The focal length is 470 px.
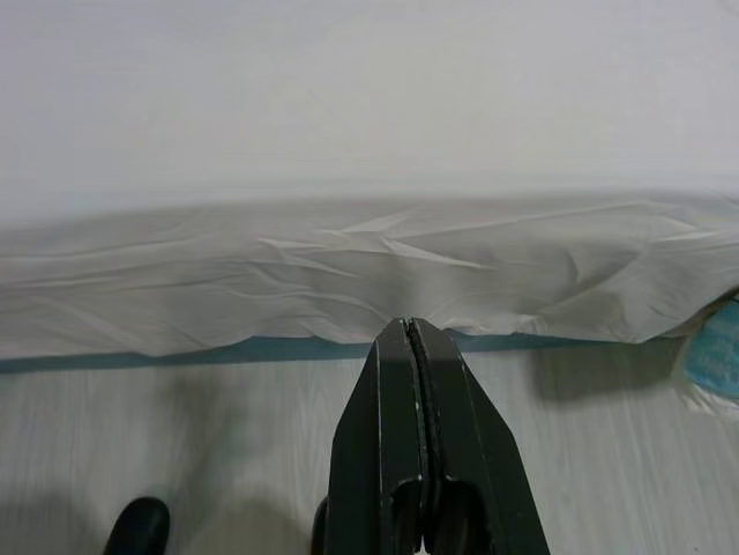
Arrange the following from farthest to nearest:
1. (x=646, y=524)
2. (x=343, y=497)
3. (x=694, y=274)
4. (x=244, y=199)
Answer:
(x=646, y=524) → (x=694, y=274) → (x=244, y=199) → (x=343, y=497)

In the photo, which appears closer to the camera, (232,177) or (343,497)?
(343,497)

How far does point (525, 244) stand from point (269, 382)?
0.494 metres

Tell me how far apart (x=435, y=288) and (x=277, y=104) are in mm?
171

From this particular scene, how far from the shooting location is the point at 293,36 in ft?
1.054

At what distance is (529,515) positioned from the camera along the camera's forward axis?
6.2cm

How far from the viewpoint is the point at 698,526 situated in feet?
2.216

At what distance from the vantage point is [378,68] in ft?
1.035

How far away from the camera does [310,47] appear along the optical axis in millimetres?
318

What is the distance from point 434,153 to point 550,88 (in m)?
0.099

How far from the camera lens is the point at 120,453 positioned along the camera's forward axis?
652 mm

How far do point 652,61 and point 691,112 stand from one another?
1.83 inches

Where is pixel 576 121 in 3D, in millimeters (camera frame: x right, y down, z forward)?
(138, -99, 313)

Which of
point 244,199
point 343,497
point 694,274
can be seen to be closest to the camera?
point 343,497

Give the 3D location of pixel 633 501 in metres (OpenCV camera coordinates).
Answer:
(0.384, 0.338, 0.680)

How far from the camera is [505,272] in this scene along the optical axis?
1.105 feet

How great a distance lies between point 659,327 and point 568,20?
0.289 metres

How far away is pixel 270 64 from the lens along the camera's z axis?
31.3 centimetres

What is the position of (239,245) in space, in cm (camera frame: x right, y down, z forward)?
(-8.4, -1.5, 29.9)

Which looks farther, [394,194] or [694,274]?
[694,274]

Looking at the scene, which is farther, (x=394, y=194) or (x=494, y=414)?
(x=394, y=194)

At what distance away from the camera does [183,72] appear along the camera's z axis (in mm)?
309

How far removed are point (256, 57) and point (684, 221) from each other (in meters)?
0.310
